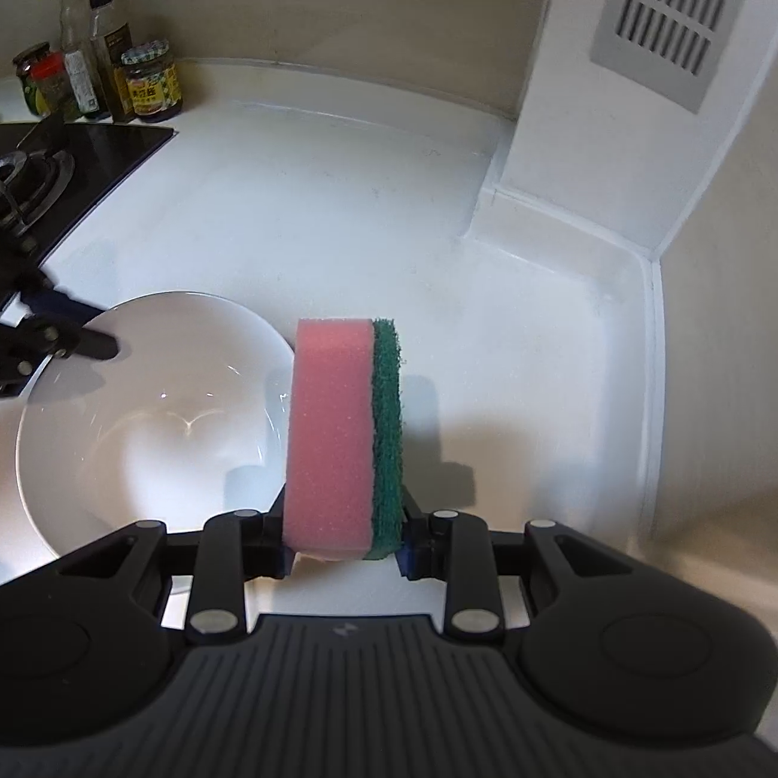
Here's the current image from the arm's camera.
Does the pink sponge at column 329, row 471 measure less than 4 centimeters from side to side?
yep
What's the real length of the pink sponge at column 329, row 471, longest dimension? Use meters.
about 0.058 meters
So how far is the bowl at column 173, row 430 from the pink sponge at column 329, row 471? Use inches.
about 6.4 inches
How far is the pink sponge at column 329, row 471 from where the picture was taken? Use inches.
about 3.9 inches
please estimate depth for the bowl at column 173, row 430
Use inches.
about 9.3 inches
